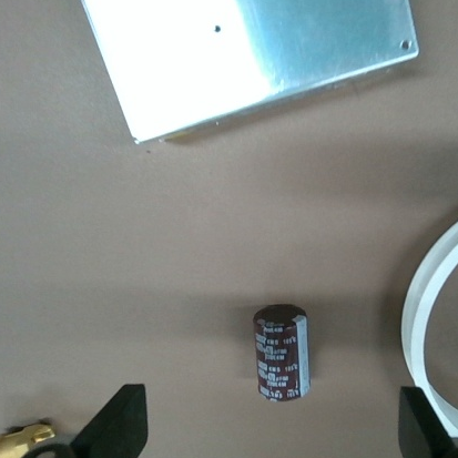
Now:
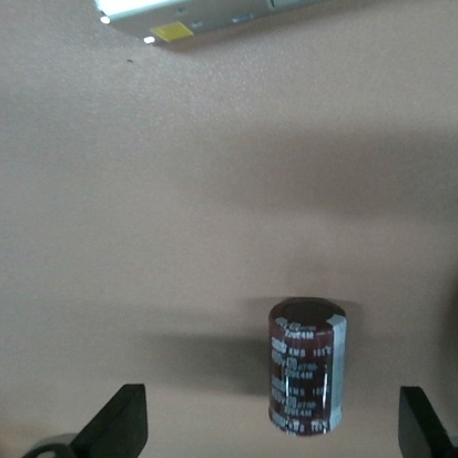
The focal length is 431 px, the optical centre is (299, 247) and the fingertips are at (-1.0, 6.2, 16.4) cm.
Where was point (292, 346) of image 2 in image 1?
[269, 338]
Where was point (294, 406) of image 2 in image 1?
[273, 380]
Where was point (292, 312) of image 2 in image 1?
[268, 315]
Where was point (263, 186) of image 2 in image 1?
[244, 229]
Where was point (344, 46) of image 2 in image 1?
[291, 132]
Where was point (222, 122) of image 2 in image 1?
[213, 187]
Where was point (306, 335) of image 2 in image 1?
[278, 329]
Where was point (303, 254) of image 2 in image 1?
[275, 274]
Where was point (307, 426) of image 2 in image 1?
[284, 393]
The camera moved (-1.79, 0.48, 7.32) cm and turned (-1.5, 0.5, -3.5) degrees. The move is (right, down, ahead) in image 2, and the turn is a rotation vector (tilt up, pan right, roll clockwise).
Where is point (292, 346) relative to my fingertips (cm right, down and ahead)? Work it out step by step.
Match in image 1: (269, 338)
Lens distortion: small
With the camera's turn undone = (269, 338) rotated by (1.5, -0.5, 3.5) degrees = (260, 324)
Parallax in x = 260 − 292 = -32 px
Pixels from centre = 260 − 299 = -39 px
Depth = (focal length × move right − pixels from centre × move ahead) / parallax = (431 × (-1.79) − (-39) × 7.32) / (-32) = (-771.49 − (-285.48)) / (-32) = -486.01 / (-32) = 15.2 cm
Right of the camera = (x − centre x) × depth / focal length = (292 − 299) × 15.2 / 431 = -0.2 cm
Down from the camera = (y − centre y) × depth / focal length = (346 − 247) × 15.2 / 431 = 3.5 cm
From the fingertips = (right, down, depth) − fingertips = (-0.2, 3.5, 15.2) − (-1.0, 6.2, 16.4) = (0.8, -2.7, -1.2) cm
Between the fingers? no
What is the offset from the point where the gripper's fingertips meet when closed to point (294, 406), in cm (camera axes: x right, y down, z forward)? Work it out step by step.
Match in image 1: (273, 380)
Lens distortion: small
With the camera's turn undone = (273, 380) rotated by (1.5, -0.5, 3.5) degrees = (262, 366)
Parallax in y = 366 − 406 = -40 px
Pixels from centre = 366 − 247 = 119 px
Depth = (focal length × move down − pixels from centre × move ahead) / parallax = (431 × 0.48 − 119 × 7.32) / (-40) = (206.88 − 871.08) / (-40) = -664.2 / (-40) = 16.6 cm
Right of the camera = (x − centre x) × depth / focal length = (294 − 299) × 16.6 / 431 = -0.2 cm
Down from the camera = (y − centre y) × depth / focal length = (406 − 247) × 16.6 / 431 = 6.1 cm
From the fingertips = (right, down, depth) − fingertips = (-0.2, 6.1, 16.6) − (-1.0, 6.2, 16.4) = (0.8, -0.1, 0.2) cm
Between the fingers? yes
